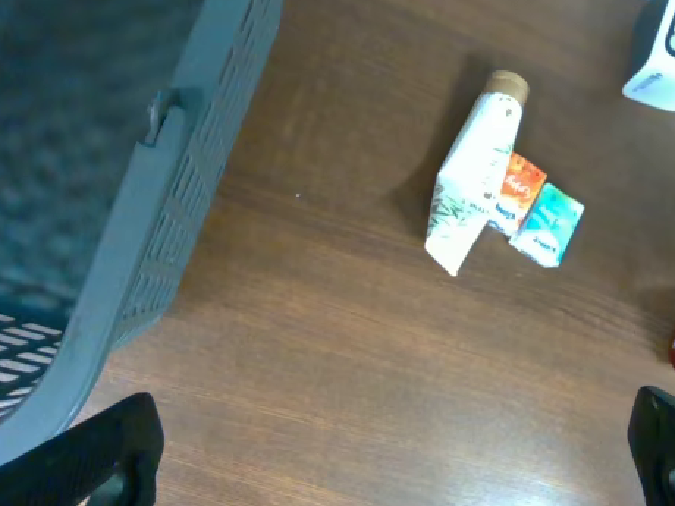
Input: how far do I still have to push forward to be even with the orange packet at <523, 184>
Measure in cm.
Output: 40.3 cm
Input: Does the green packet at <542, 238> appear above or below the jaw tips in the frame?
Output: above
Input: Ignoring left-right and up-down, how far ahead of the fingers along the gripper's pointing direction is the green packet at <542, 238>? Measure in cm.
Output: 37.3 cm
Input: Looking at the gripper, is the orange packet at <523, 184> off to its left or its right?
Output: right
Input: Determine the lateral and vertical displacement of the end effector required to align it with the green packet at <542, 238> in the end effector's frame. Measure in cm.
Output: right 14.5 cm, down 13.3 cm
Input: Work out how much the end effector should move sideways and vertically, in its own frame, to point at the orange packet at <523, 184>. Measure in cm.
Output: right 12.7 cm, down 8.5 cm
